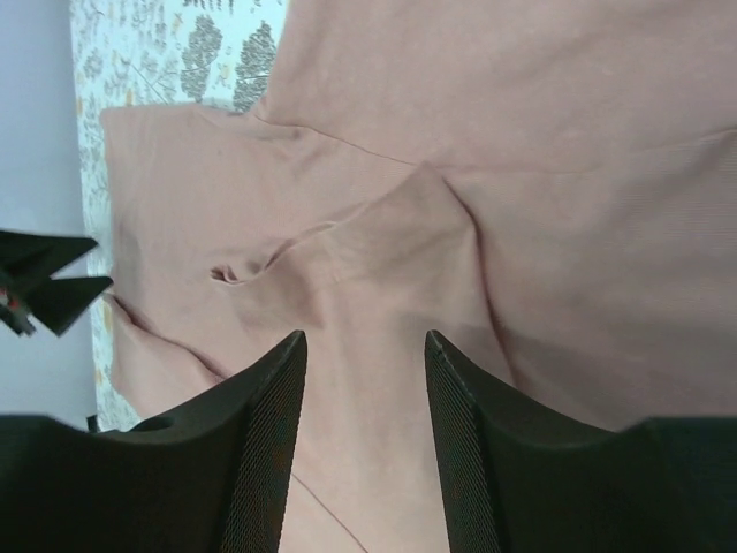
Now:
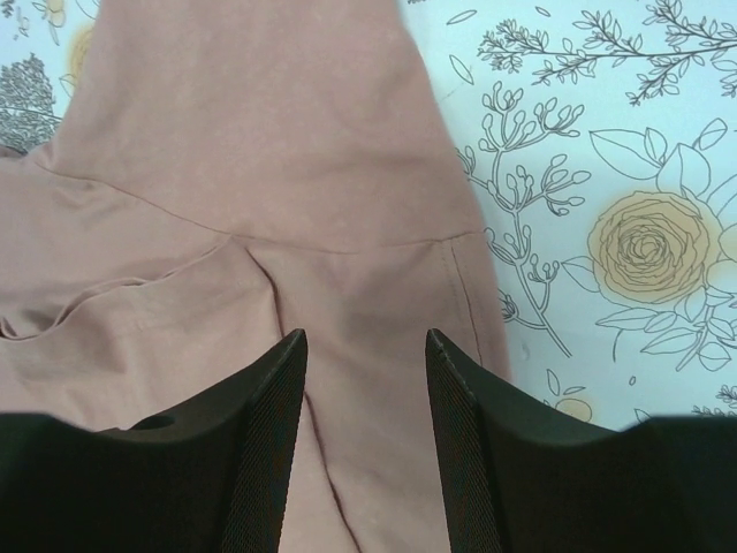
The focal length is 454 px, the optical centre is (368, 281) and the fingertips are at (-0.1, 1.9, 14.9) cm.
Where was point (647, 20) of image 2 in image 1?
out of view
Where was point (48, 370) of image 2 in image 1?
[260, 318]
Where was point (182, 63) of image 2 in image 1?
out of view
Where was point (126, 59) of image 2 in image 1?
out of view
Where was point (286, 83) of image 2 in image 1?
out of view
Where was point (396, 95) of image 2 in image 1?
out of view
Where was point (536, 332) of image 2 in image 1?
out of view
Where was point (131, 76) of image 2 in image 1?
[332, 2]
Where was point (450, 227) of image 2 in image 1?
out of view
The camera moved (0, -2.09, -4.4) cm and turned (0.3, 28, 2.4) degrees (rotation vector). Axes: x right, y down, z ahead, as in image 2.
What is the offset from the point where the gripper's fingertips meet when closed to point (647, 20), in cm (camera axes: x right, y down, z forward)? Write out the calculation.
Same point in image 1: out of view, so can't triangulate
Depth ≈ 14.7 cm
Right of the camera ≈ 9.2 cm
Down from the camera ≈ -8.6 cm
From the fingertips = (right, down, depth) - fingertips = (9.2, -8.6, 14.7) - (-0.1, 1.9, 14.9) = (9.3, -10.5, -0.2) cm
Between the fingers? no
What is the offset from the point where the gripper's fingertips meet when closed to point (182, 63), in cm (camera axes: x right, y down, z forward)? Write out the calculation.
Same point in image 1: out of view, so can't triangulate
Depth ≈ 20.2 cm
Right of the camera ≈ -8.4 cm
Down from the camera ≈ -9.8 cm
From the fingertips = (right, down, depth) - fingertips = (-8.4, -9.8, 20.2) - (-0.1, 1.9, 14.9) = (-8.3, -11.7, 5.3) cm
Between the fingers? no
